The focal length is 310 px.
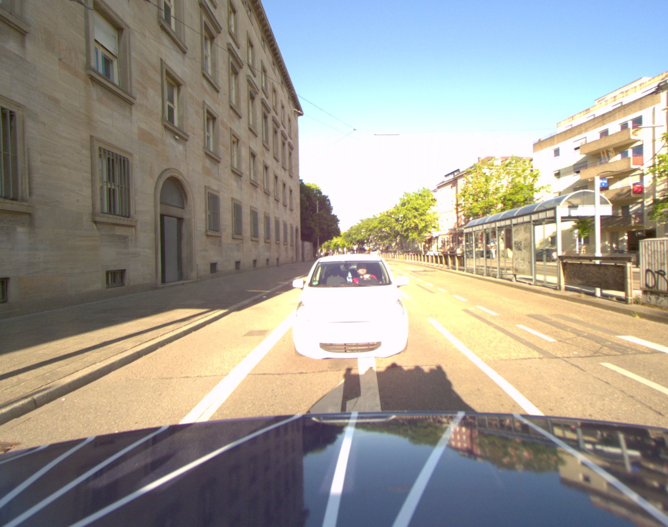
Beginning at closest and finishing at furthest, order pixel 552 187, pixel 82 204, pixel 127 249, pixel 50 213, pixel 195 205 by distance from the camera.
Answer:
pixel 50 213, pixel 82 204, pixel 127 249, pixel 195 205, pixel 552 187

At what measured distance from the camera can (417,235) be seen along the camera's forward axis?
65.6 meters

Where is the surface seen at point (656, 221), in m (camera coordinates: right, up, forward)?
(29.94, 3.92, 27.07)

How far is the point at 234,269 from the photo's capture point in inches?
764

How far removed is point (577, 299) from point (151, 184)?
14302 mm

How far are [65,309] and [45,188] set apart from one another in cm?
302

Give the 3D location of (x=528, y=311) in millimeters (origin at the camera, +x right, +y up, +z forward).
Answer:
(4904, -1203, 7639)

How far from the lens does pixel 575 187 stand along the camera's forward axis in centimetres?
3496

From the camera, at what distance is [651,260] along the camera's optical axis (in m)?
6.10

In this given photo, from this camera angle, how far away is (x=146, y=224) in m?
11.6

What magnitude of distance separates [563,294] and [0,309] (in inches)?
549

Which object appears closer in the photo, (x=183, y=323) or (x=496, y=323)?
(x=496, y=323)

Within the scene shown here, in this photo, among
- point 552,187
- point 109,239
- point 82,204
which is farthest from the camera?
point 552,187

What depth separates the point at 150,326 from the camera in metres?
7.33

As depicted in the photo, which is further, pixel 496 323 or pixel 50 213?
pixel 50 213

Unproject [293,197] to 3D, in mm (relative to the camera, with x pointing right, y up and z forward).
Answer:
(-4614, 7882, 37433)

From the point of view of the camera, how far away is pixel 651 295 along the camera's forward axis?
610cm

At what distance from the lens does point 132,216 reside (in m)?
10.9

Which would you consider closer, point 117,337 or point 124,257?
point 117,337

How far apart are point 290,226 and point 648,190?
35524mm

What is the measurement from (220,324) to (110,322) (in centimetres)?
232

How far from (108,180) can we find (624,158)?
3998cm

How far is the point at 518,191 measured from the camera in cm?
4305
